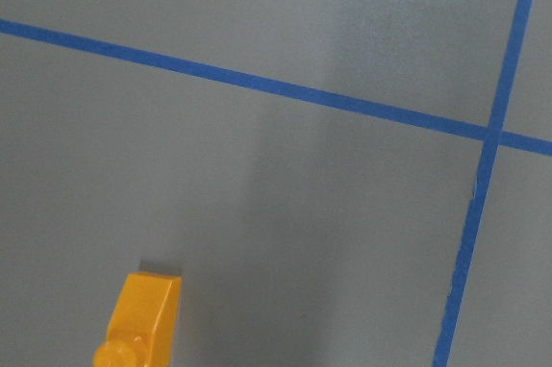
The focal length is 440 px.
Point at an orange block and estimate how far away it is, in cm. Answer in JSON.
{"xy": [136, 351], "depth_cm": 27.0}
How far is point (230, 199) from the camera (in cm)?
31.8
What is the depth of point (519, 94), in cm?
31.2
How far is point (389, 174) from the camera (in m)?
0.314
